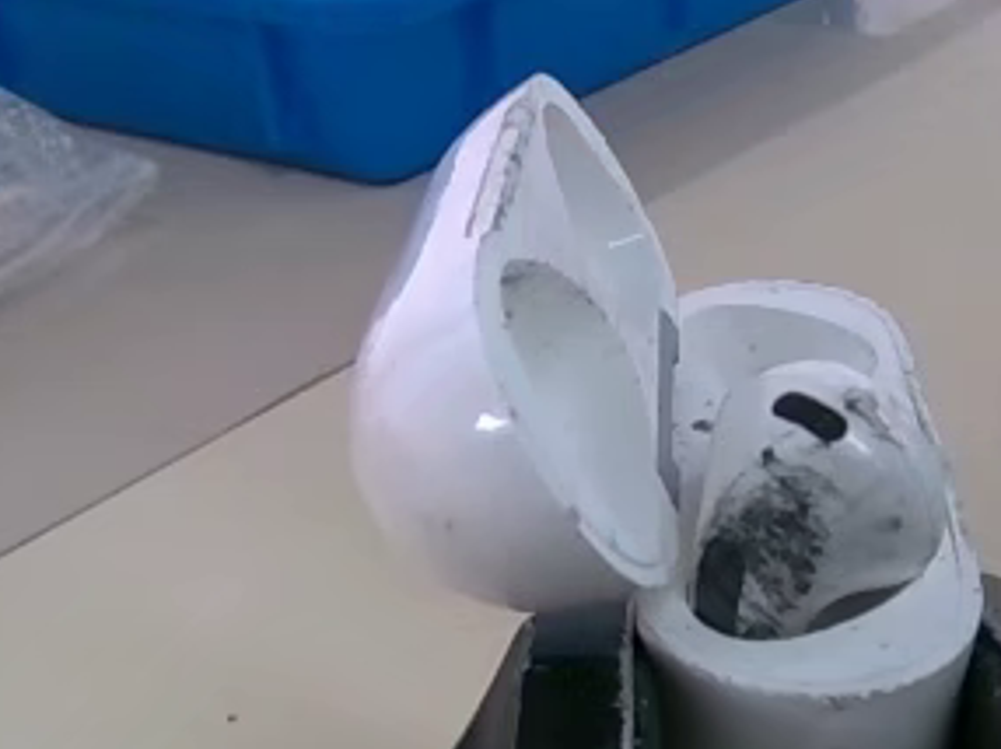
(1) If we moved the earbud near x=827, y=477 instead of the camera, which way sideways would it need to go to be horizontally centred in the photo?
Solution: left
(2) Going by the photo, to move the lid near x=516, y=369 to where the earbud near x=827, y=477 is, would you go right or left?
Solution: right
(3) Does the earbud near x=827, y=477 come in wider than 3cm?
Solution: no
